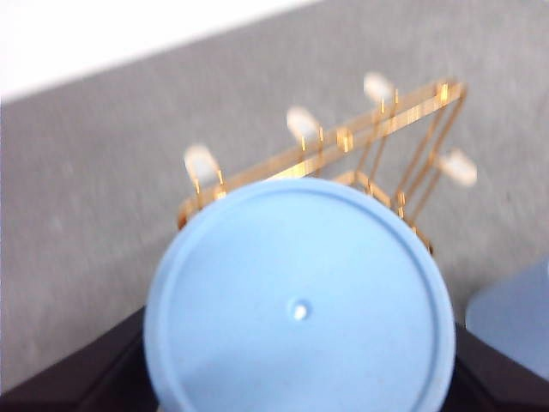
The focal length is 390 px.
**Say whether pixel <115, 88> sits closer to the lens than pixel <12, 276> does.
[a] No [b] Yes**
a

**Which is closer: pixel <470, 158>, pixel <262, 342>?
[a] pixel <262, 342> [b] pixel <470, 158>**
a

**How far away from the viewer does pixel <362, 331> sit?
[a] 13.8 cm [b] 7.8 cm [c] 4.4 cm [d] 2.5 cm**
b

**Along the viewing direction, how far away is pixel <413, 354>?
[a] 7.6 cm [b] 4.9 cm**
a

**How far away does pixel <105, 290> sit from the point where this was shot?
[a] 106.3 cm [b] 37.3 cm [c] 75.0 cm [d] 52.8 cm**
b

